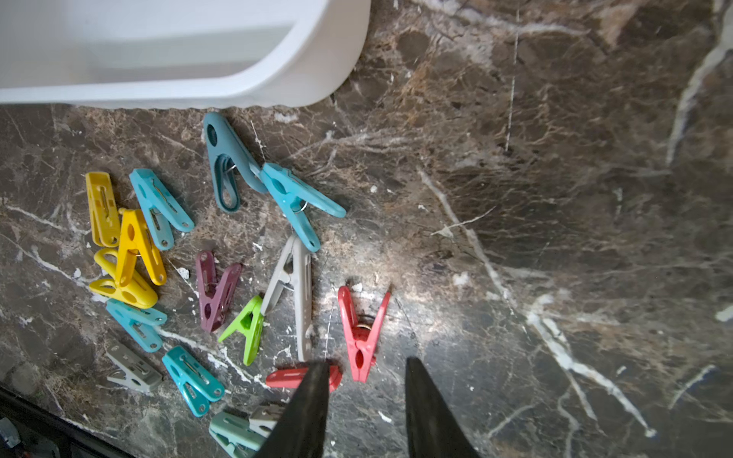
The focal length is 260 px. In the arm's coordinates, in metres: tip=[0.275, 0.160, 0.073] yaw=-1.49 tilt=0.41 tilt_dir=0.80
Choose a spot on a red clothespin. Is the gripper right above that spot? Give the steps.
Red clothespin: pixel (361, 329)
Spot straight below the gripper: (396, 300)
Error right in the picture ≈ -0.022 m
Error up in the picture ≈ -0.019 m
Picture right, in the arm's axes = (cos(yaw), sin(yaw)) = (cos(-1.49), sin(-1.49)) = (0.081, -0.997)
Picture up, in the arm's axes = (-sin(yaw), cos(yaw)) = (0.997, 0.081)
Move = error right · picture right + error up · picture up = -0.022 · (0.081, -0.997) + (-0.019) · (0.997, 0.081) = (-0.021, 0.020) m
New position = tip + move = (0.275, 0.160) + (-0.021, 0.020) = (0.254, 0.180) m
Length of the move = √((-0.021)² + 0.020²) = 0.029 m
Lined up (within 0.02 m)? 0.029 ≥ 0.02, so no
